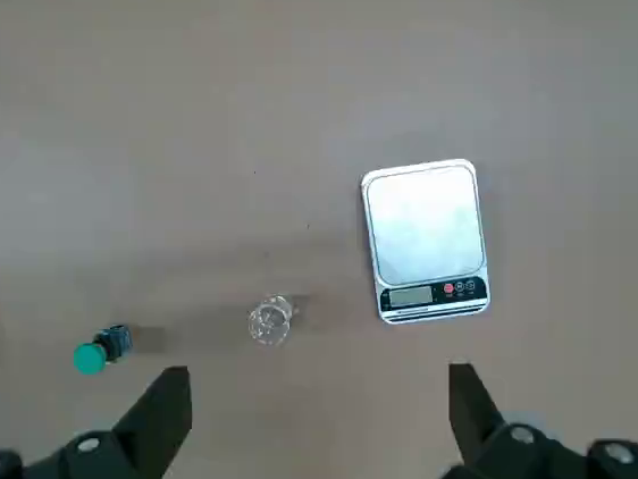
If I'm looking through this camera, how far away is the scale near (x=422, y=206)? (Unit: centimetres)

55.8 centimetres

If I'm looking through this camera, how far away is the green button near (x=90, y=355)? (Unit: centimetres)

52.8 centimetres

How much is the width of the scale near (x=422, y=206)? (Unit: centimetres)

14.2 centimetres

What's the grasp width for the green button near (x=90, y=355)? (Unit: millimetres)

39 millimetres

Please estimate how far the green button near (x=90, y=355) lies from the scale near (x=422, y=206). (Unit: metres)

0.447 metres

